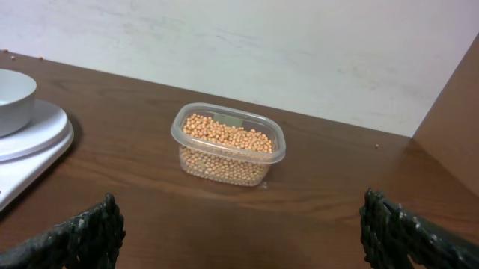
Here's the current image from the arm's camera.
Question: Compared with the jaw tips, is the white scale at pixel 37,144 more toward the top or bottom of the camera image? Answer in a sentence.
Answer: The white scale at pixel 37,144 is closer to the top edge than the jaw tips.

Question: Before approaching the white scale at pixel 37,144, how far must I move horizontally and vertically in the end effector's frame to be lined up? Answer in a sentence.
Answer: It's 23.3 cm left and 5.7 cm down.

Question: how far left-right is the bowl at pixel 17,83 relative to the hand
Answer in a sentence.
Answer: That's 27.8 cm left.

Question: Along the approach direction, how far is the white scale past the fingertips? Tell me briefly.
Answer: Roughly 17.5 cm ahead of the tips.

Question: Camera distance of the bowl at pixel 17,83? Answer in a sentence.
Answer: Its depth is about 30.3 cm.

